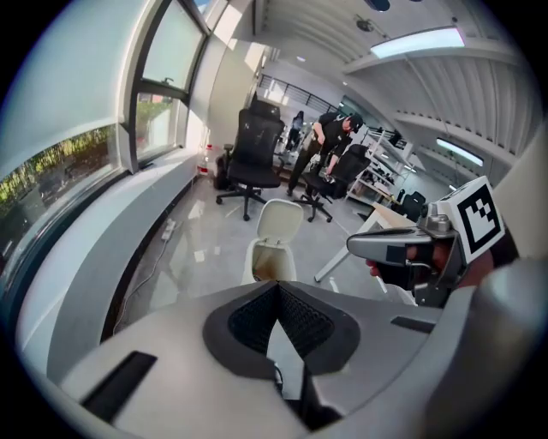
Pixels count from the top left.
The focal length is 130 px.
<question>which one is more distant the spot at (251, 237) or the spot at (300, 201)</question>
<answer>the spot at (300, 201)</answer>
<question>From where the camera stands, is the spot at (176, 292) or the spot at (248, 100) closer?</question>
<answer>the spot at (176, 292)</answer>
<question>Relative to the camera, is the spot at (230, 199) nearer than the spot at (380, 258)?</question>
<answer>no</answer>
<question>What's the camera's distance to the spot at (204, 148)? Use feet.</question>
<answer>4.3 ft</answer>
